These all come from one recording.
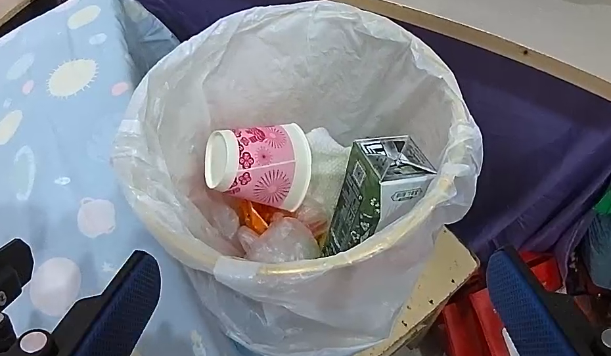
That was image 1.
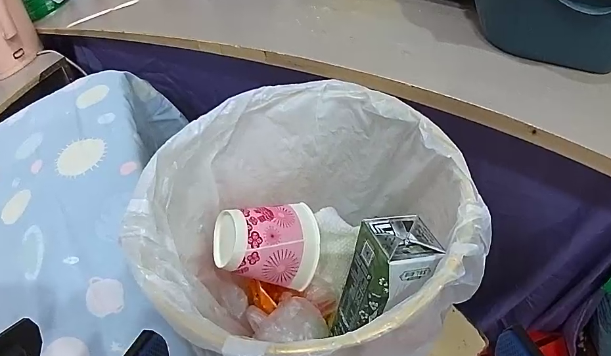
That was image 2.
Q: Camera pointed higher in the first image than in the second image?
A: No.
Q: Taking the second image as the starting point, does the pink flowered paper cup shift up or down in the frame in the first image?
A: Up.
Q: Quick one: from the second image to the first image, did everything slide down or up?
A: Up.
